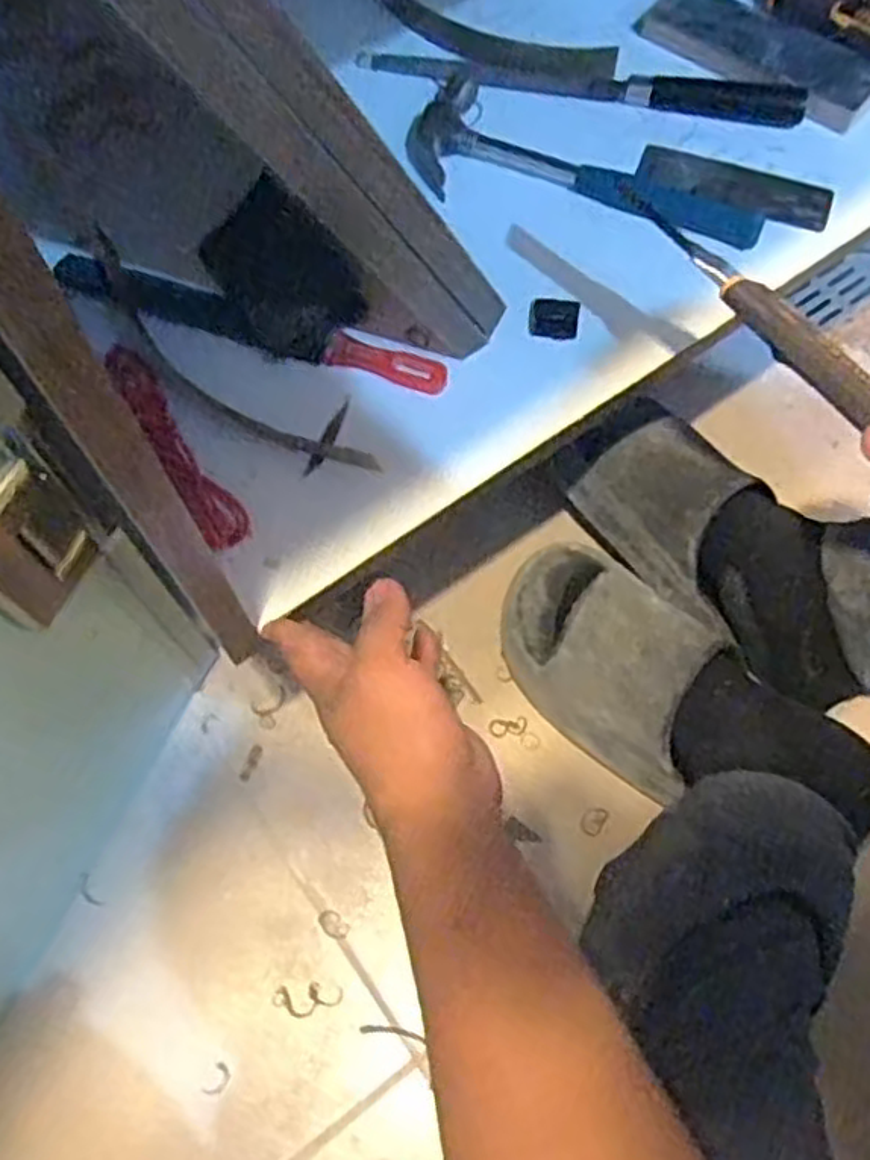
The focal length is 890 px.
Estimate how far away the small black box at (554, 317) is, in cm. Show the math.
Edge pixels: (527, 319), (579, 319)
Physical size parallel to the image plane ≈ 3.4 cm
Size in pixels = 579 - 527 = 52 px
Distance = focal length * physical size / size in pixels = 890 * 3.4 / 52 = 58.2 cm
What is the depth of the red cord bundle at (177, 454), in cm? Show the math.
Edge pixels: (117, 343), (237, 545)
Physical size parallel to the image plane ≈ 14.1 cm
Size in pixels = sqrt((237 - 117)^2 + (545 - 343)^2) = 235 px
Distance = focal length * physical size / size in pixels = 890 * 14.1 / 235 = 53.4 cm
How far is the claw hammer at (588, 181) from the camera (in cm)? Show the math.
Edge pixels: (432, 100), (749, 250)
Physical size parallel to the image plane ≈ 24.8 cm
Size in pixels = sqrt((749 - 432)^2 + (250 - 100)^2) = 351 px
Distance = focal length * physical size / size in pixels = 890 * 24.8 / 351 = 62.9 cm
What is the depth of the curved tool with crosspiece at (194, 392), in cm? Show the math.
Edge pixels: (109, 278), (380, 468)
Physical size parallel to the image plane ≈ 21.0 cm
Size in pixels = sqrt((380 - 109)^2 + (468 - 278)^2) = 331 px
Distance = focal length * physical size / size in pixels = 890 * 21.0 / 331 = 56.5 cm
